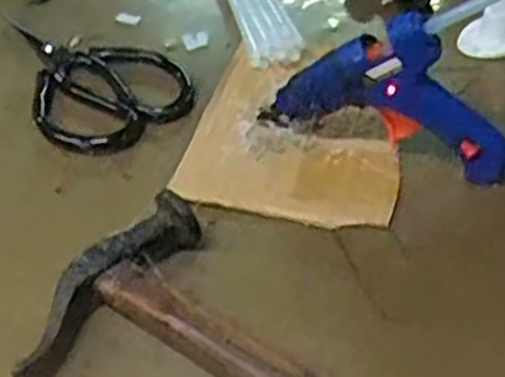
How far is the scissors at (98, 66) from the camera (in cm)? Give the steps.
Edges: (11, 23), (192, 106)
Real size parallel to the image plane: about 13.9 cm
Size in the image = sqrt((192 - 11)^2 + (106 - 23)^2) = 199 px
Focal length: about 860 px
Depth = focal length * real size / size in the image = 860 * 13.9 / 199 = 60.1 cm
